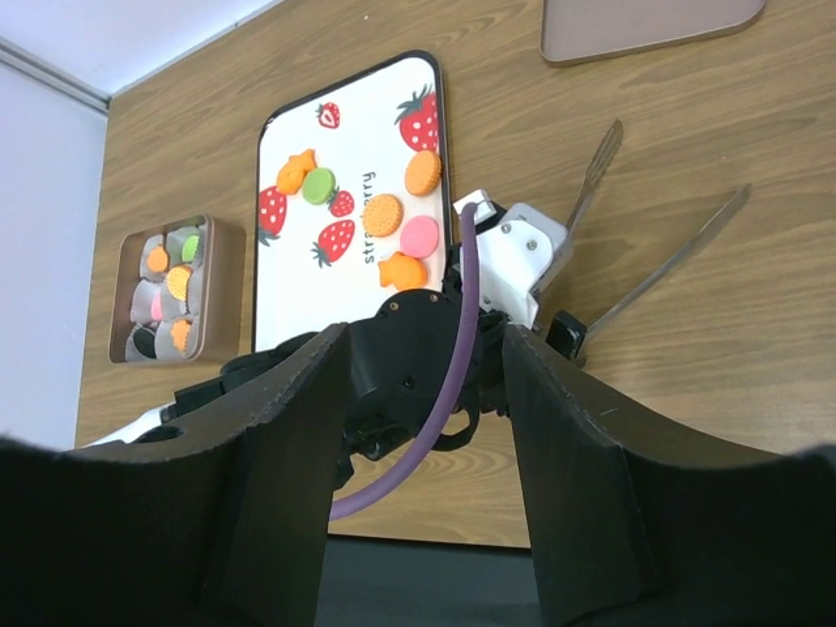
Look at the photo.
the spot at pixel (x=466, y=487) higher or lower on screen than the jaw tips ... Lower
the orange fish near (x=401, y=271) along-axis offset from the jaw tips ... 278 millimetres
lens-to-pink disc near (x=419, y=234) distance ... 519 millimetres
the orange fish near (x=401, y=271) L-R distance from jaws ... Left: 21 millimetres
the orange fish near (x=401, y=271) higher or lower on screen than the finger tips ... Higher
